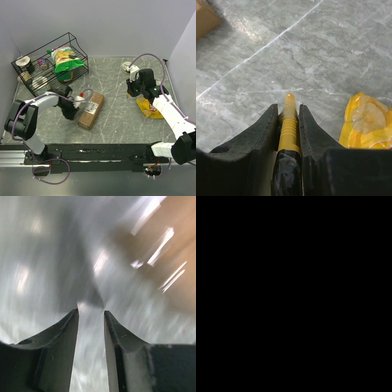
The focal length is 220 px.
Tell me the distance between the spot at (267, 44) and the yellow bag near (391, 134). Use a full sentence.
The segment joining the spot at (267, 44) and the yellow bag near (391, 134) has a length of 216 mm.
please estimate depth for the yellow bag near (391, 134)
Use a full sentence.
The distance from the camera to the yellow bag near (391, 134) is 295 mm.
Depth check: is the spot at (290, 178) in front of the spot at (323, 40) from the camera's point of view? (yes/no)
yes
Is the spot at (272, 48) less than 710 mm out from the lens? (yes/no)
yes
